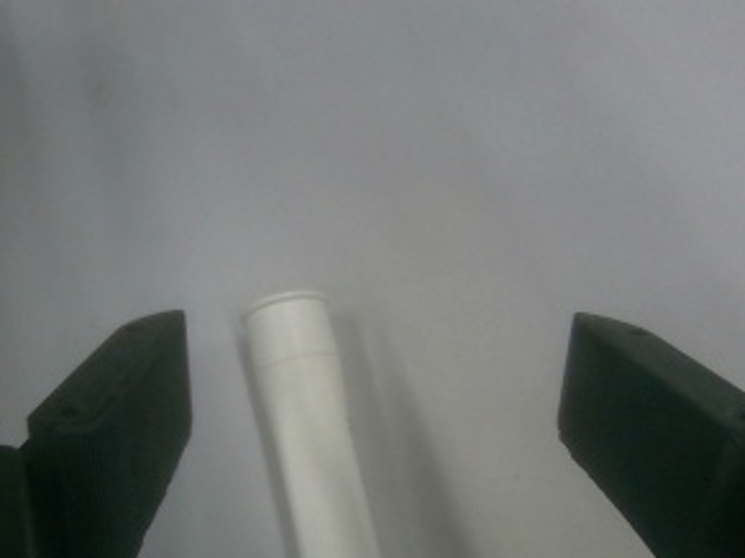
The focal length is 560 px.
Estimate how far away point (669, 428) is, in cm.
7.3
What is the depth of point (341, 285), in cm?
18.1
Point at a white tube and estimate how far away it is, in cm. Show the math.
Pixel: (293, 346)
Opposite edges: (279, 466), (351, 450)
Apparent size = √((351 - 279)² + (466 - 450)²) = 74 px
Real size ≈ 1.9 cm
Distance from the camera = focal length · real size / apparent size = 560 · 1.9 / 74 = 14.4 cm
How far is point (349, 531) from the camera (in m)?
0.136
